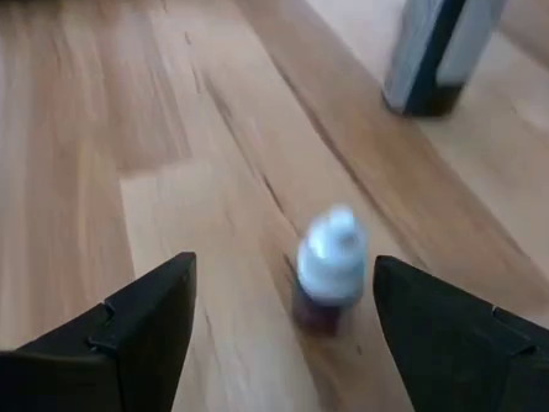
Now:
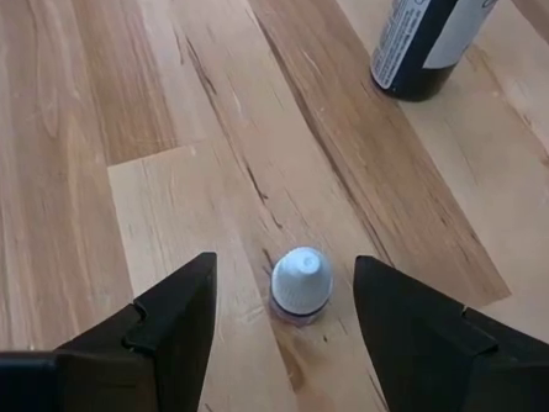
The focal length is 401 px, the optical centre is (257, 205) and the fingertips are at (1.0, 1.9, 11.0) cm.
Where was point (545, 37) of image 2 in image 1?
out of view
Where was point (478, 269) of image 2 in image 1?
[523, 276]
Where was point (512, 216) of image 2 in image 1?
out of view
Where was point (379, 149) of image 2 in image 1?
[399, 162]
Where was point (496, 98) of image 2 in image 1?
[512, 117]
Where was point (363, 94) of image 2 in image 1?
[377, 114]
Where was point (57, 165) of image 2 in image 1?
[68, 177]
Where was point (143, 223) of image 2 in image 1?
[153, 229]
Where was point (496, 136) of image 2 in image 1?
[518, 149]
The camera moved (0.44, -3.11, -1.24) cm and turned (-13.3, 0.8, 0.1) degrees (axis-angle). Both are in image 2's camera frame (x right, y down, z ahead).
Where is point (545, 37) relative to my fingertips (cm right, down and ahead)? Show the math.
Same point in image 1: out of view, so can't triangulate
Depth by eye: about 19.3 cm
Right of the camera: about 14.1 cm
Down from the camera: about -8.2 cm
Offset = (right, down, depth) - fingertips = (14.1, -8.2, 19.3) - (1.0, 1.9, 11.0) = (13.1, -10.1, 8.3) cm
Between the fingers? no
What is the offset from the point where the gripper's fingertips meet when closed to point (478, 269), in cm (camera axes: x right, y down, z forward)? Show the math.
Same point in image 1: (523, 276)
Lens distortion: small
Without the rotation = (523, 276) rotated by (13.3, -0.8, -0.1) degrees = (512, 182)
Disparity in y = 182 - 269 = -87 px
Pixels from centre = 182 - 205 = -23 px
Depth = (focal length * move down - pixels from centre * move ahead) / disparity = (401 * (-3.11) - (-23) * (-1.24)) / (-87) = (-1247.11 - 28.52) / (-87) = -1275.63 / (-87) = 14.7 cm
Right of the camera = (x - centre x) * depth / focal length = (478 - 257) * 14.7 / 401 = 8.1 cm
Down from the camera = (y - centre y) * depth / focal length = (269 - 205) * 14.7 / 401 = 2.3 cm
Offset = (right, down, depth) - fingertips = (8.1, 2.3, 14.7) - (1.0, 1.9, 11.0) = (7.1, 0.4, 3.7) cm
Between the fingers? no
